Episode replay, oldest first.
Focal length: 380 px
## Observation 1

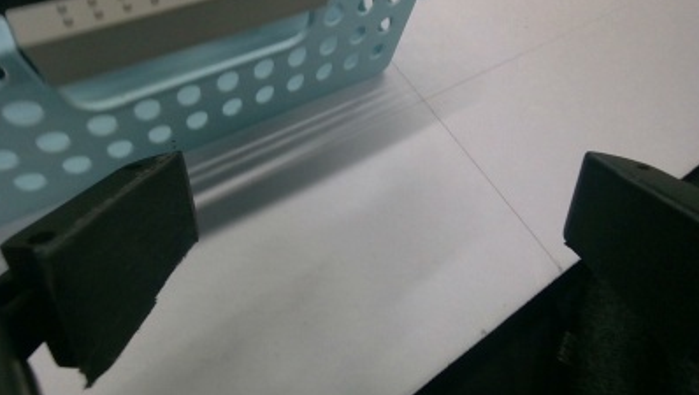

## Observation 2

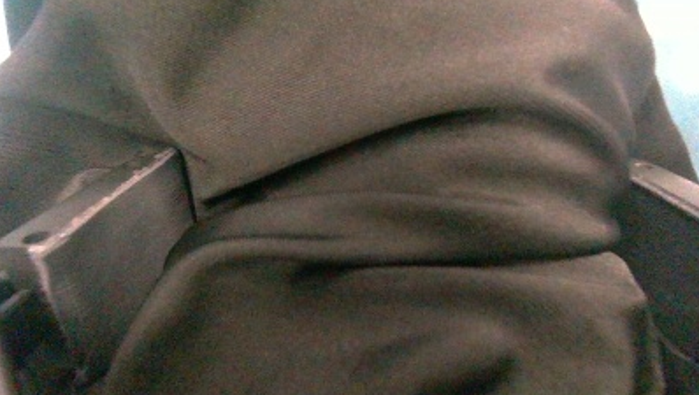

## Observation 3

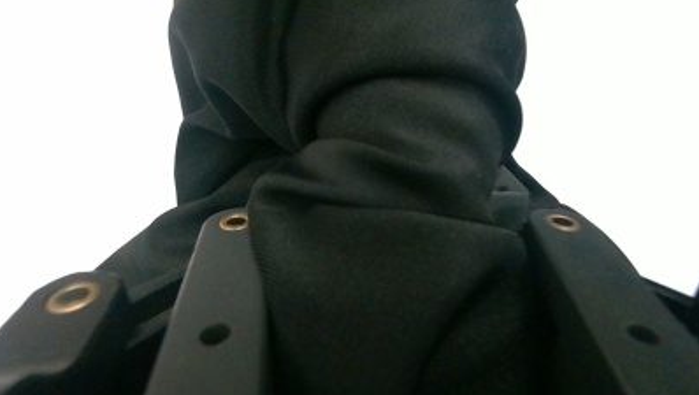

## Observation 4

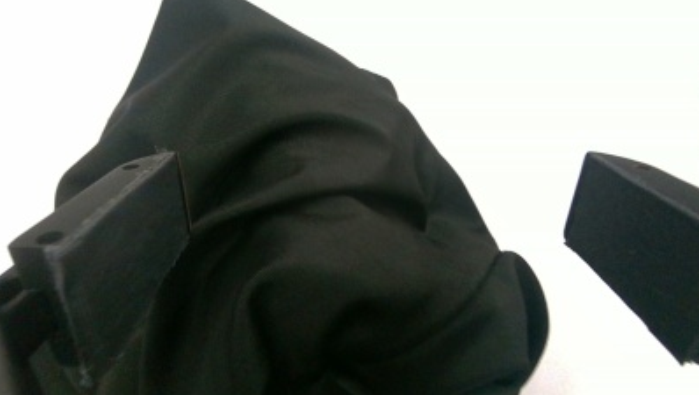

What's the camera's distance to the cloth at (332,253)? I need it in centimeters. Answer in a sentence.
The cloth at (332,253) sits about 8.8 cm away.
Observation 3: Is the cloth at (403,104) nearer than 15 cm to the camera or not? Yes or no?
Yes
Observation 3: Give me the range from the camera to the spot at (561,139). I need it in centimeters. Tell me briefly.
Roughly 23.8 cm.
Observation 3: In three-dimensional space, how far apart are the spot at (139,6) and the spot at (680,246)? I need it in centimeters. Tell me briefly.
Straight line: 36.3 cm.
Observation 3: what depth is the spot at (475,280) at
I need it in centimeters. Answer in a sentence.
I'd estimate 5.9 cm.
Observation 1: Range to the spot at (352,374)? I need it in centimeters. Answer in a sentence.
The spot at (352,374) sits about 14.1 cm away.
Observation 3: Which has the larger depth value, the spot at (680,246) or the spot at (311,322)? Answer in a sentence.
I think the spot at (680,246).
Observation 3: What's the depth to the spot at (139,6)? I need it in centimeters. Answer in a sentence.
I'd estimate 24.7 cm.
